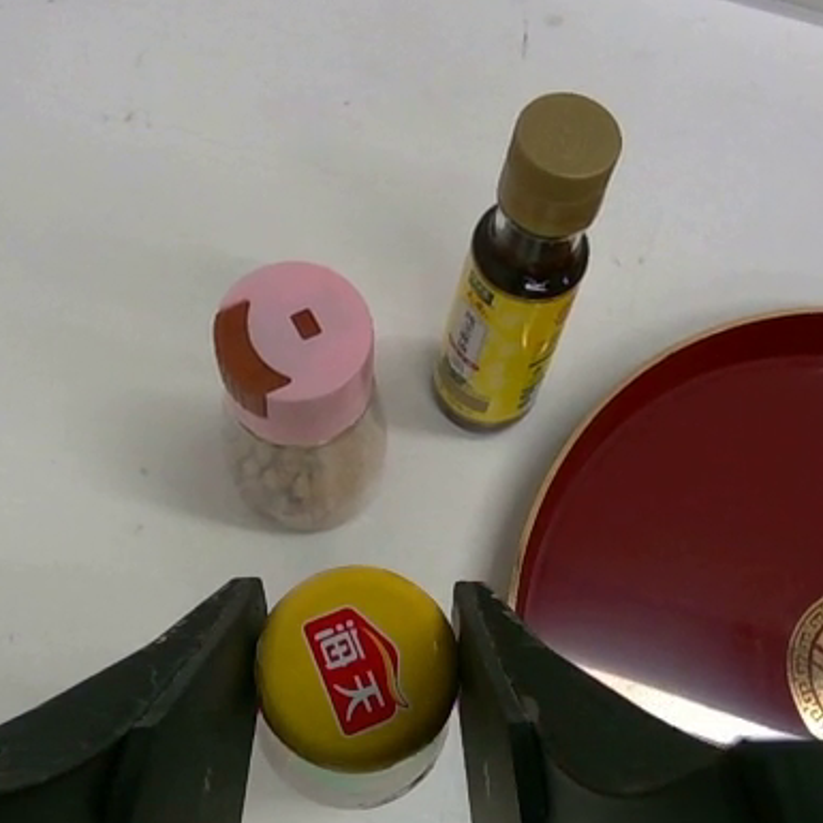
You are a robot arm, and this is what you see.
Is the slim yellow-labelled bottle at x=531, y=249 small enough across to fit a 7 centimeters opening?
Yep
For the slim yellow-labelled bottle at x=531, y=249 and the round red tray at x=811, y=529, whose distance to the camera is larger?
The round red tray is further away.
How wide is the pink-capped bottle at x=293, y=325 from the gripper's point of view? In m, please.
0.045 meters or so.
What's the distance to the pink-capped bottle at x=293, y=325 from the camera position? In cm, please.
Estimated at 24.3 centimeters.
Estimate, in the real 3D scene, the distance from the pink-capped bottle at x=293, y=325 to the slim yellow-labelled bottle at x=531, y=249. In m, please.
Around 0.074 meters.
